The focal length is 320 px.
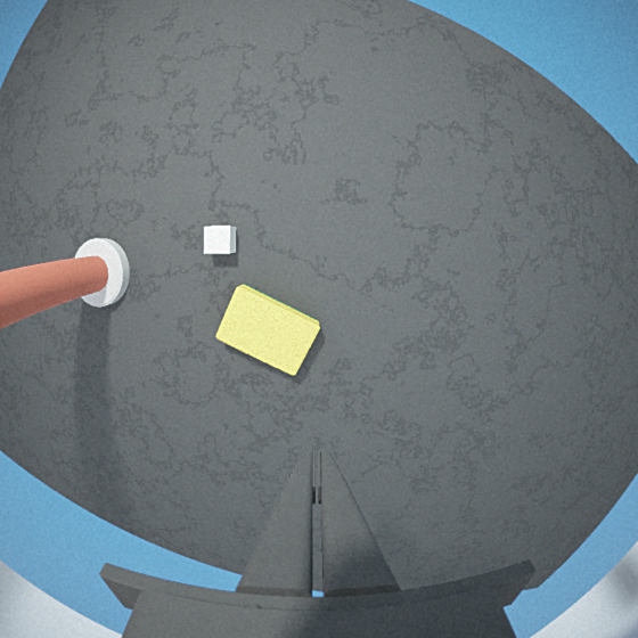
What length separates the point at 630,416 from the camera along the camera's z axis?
0.445 m

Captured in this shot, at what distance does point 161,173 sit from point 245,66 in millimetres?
172

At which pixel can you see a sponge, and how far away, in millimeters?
(268, 329), 356 millimeters

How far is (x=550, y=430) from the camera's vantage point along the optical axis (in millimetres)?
437

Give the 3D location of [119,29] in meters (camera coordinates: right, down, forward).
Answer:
(-0.300, -0.434, 0.277)

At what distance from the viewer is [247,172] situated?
34.4cm

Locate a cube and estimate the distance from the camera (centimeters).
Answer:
(220, 239), 33.3 centimeters

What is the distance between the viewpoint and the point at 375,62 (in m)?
0.309

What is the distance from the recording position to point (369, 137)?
0.335 metres

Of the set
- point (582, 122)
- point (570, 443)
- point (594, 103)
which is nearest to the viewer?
point (582, 122)

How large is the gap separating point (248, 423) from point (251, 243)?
9.34 inches

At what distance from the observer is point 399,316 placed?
38.6cm

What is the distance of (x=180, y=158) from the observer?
33.7cm

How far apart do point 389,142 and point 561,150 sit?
10.62 inches

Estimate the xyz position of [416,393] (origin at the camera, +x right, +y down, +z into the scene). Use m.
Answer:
(0.130, 0.100, 0.412)

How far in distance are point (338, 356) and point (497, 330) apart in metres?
0.219

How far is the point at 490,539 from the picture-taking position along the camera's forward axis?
50.2 cm

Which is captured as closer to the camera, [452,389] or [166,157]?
[166,157]
